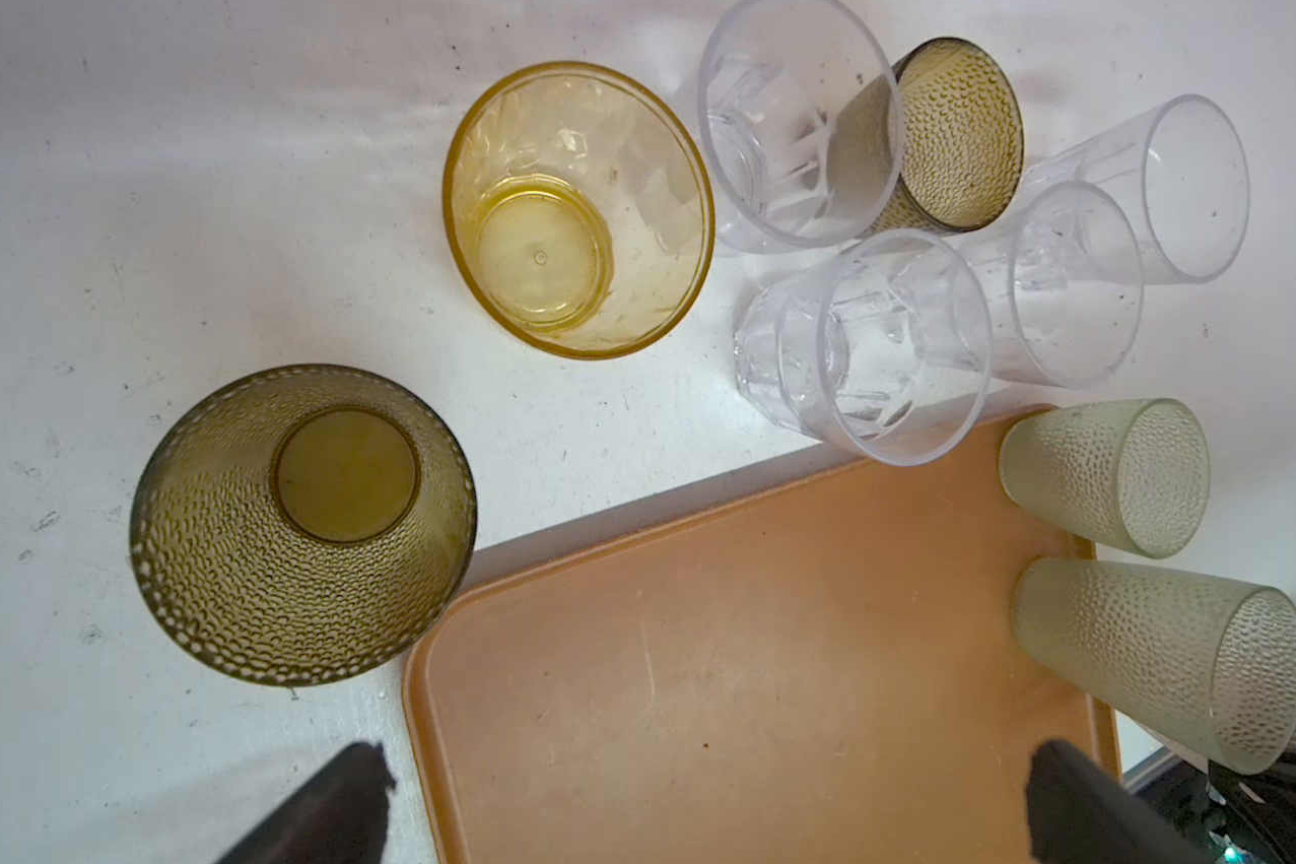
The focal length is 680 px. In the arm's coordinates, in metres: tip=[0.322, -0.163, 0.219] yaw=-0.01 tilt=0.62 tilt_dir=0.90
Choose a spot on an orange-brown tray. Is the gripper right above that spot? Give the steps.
Orange-brown tray: pixel (732, 721)
Going straight down, the gripper lands at: (496, 536)
Offset right in the image ≈ 0.109 m
Offset up in the image ≈ -0.090 m
Image right, in the arm's axes = (cos(yaw), sin(yaw)) = (cos(-0.01), sin(-0.01)) = (1.000, -0.010)
Image up, in the arm's axes = (-sin(yaw), cos(yaw)) = (0.010, 1.000)
Move = offset right × image right + offset up × image up = 0.109 × (1.000, -0.010) + (-0.090) × (0.010, 1.000) = (0.108, -0.091) m
Goal = tip + move = (0.322, -0.163) + (0.108, -0.091) = (0.430, -0.254) m
Length of the move = √(0.108² + (-0.091)²) = 0.141 m
Lined up (within 0.02 m)? 0.141 ≥ 0.02, so no
